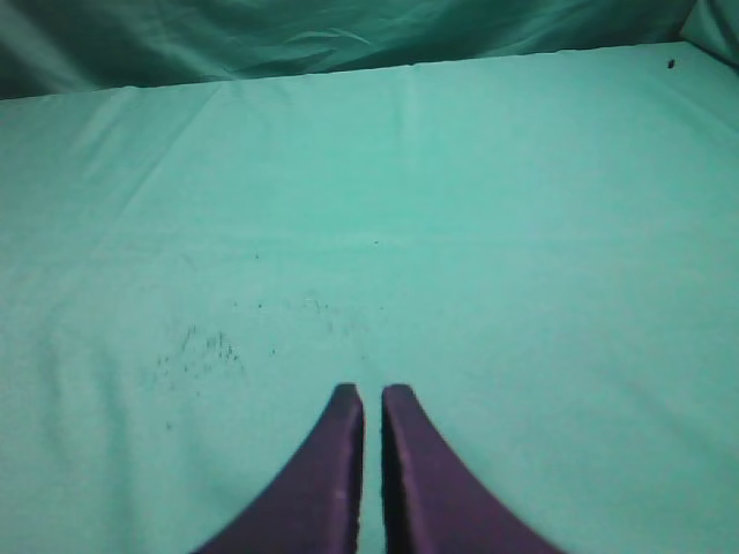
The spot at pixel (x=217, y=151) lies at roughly 21.2 inches from the camera.
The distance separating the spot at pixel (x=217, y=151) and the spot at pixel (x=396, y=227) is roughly 9.0 inches.
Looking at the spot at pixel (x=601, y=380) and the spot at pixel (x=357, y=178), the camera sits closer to the spot at pixel (x=601, y=380).
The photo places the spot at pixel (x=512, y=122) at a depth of 19.6 inches.
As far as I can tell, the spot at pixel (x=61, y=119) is 26.2 inches from the camera.
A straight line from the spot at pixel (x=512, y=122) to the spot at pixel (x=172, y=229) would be 11.8 inches long.
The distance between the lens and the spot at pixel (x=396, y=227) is 15.7 inches.
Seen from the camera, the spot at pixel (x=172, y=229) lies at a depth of 17.3 inches.
